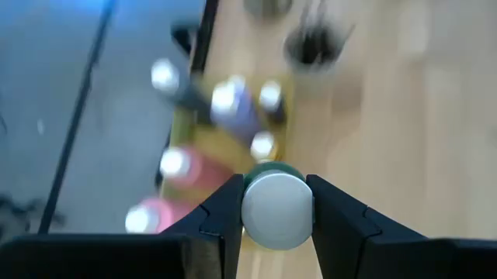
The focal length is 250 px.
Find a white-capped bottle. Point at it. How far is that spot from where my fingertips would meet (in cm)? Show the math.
Where the fingertips would meet: pixel (274, 185), depth: about 11.0 cm
White-capped bottle: pixel (276, 211), depth: about 8.9 cm
Forward = object depth - fingertip depth = 8.9 - 11.0 = -2.1 cm
Right of the fingertips: about -0.1 cm
Down from the fingertips: about 0.6 cm
Straight-line distance = sqrt(forward^2 + right^2 + down^2) = sqrt((-2.1)^2 + (-0.1)^2 + 0.6^2) = 2.2 cm
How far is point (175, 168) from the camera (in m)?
0.276
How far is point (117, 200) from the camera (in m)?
1.405
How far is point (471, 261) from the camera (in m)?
0.035
